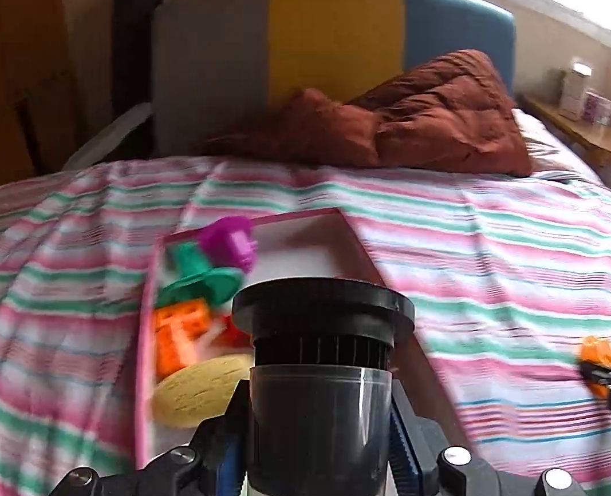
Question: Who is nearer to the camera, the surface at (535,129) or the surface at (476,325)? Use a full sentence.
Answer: Checking the surface at (535,129) against the surface at (476,325), the one with less depth is the surface at (476,325).

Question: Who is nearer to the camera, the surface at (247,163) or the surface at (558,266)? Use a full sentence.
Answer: Checking the surface at (247,163) against the surface at (558,266), the one with less depth is the surface at (558,266).

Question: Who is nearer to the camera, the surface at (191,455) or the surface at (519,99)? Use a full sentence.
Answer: Checking the surface at (191,455) against the surface at (519,99), the one with less depth is the surface at (191,455).

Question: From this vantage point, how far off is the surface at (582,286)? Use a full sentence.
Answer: The image puts the surface at (582,286) at a depth of 321 millimeters.

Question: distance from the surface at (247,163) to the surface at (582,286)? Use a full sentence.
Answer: distance from the surface at (247,163) to the surface at (582,286) is roughly 478 millimeters

